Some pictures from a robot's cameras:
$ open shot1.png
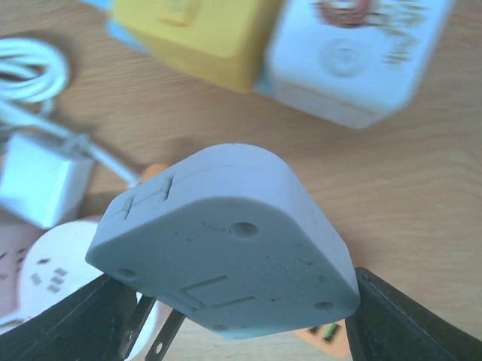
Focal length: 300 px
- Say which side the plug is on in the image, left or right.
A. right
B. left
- B
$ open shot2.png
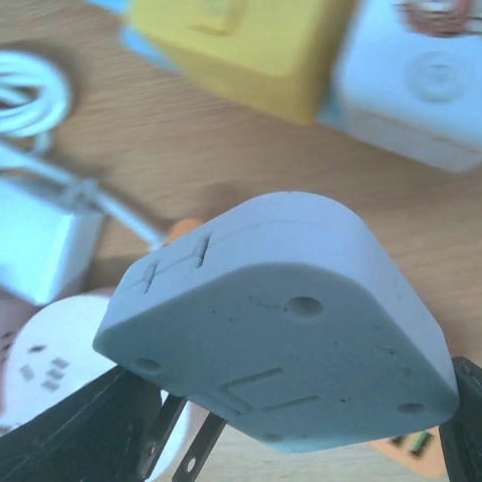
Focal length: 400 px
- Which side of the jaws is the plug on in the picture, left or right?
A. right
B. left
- B
